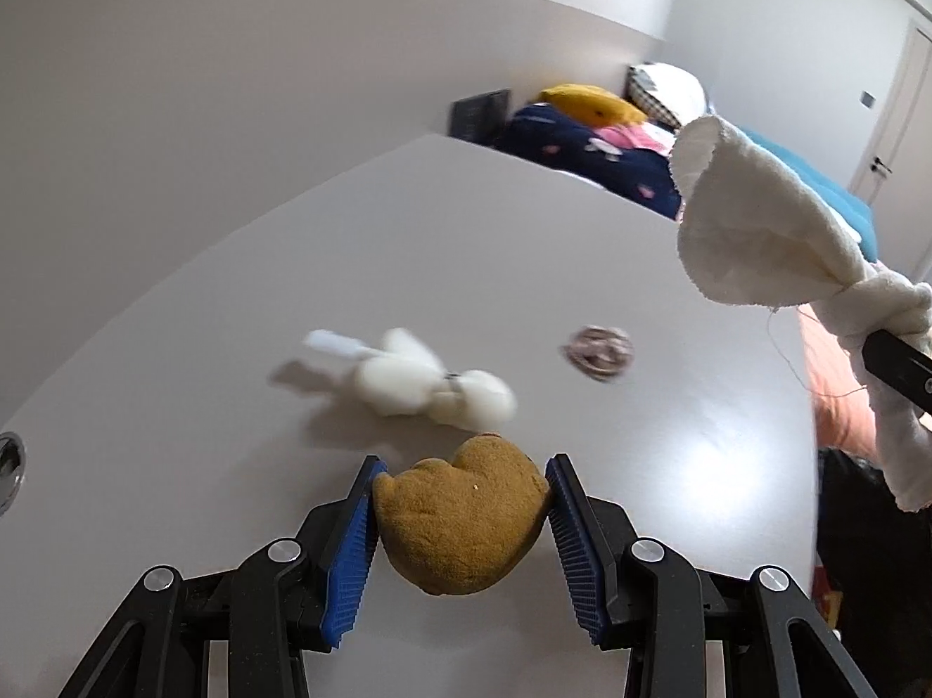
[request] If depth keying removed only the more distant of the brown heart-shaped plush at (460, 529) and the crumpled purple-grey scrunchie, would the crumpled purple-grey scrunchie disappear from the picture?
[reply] Yes.
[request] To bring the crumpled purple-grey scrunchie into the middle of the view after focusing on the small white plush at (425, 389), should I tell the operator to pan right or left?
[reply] Right.
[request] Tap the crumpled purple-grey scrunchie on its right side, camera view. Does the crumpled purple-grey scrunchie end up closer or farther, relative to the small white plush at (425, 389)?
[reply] Closer.
